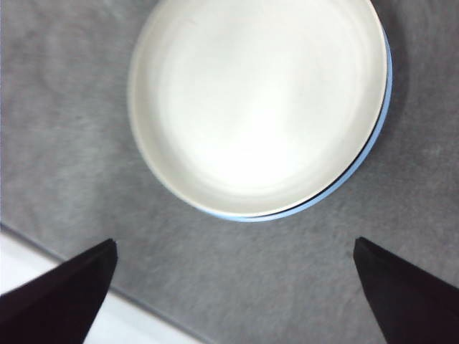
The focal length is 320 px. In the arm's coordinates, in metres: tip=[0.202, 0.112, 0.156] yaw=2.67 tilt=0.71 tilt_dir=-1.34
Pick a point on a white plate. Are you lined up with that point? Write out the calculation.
White plate: pixel (258, 100)
Where the gripper would land if lowered straight down: (323, 236)
Error right in the image ≈ -0.048 m
Error up in the image ≈ 0.111 m
Image right, in the arm's axes = (cos(yaw), sin(yaw)) = (cos(2.67), sin(2.67)) = (-0.891, 0.454)
Image up, in the arm's axes = (-sin(yaw), cos(yaw)) = (-0.454, -0.891)
Move = error right × image right + error up × image up = -0.048 × (-0.891, 0.454) + 0.111 × (-0.454, -0.891) = (-0.008, -0.121) m
Target = tip + move = (0.202, 0.112) + (-0.008, -0.121) = (0.194, -0.009) m
Distance to move = √((-0.008)² + (-0.121)²) = 0.121 m
Lined up (within 0.02 m)? 0.121 ≥ 0.02, so no
